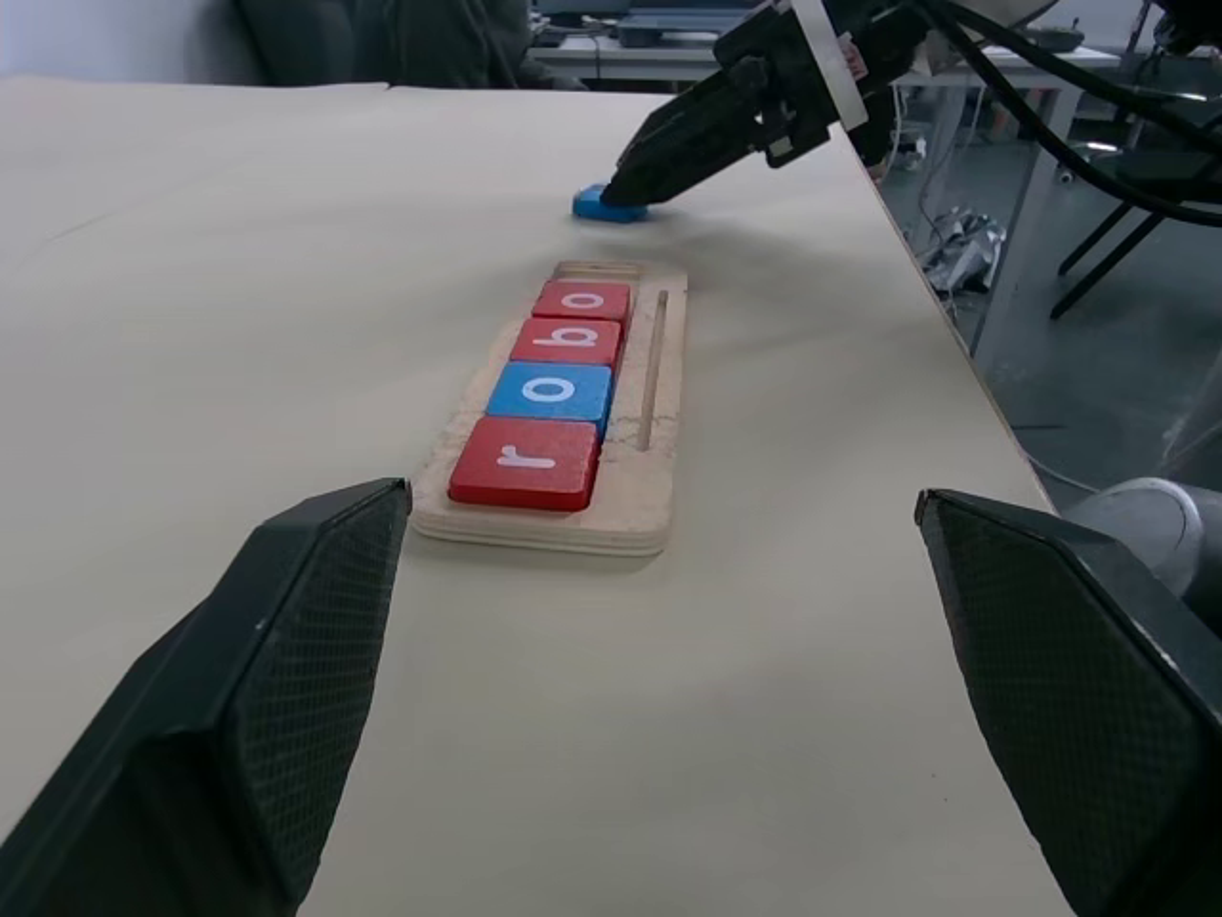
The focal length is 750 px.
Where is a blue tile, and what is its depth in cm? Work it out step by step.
Location: (531, 390)
Opposite edges: (498, 382), (609, 403)
Apparent size = √((609 − 498)² + (403 − 382)²) = 113 px
Physical size ≈ 3.0 cm
Distance from the camera = focal length × physical size / apparent size = 750 × 3.0 / 113 = 19.9 cm
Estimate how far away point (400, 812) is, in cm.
9.8
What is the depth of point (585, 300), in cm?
24.4
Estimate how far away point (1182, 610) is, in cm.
6.4
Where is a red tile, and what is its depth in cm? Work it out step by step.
Location: (520, 463)
Opposite edges: (461, 457), (594, 468)
Apparent size = √((594 − 461)² + (468 − 457)²) = 133 px
Physical size ≈ 3.0 cm
Distance from the camera = focal length × physical size / apparent size = 750 × 3.0 / 133 = 16.9 cm
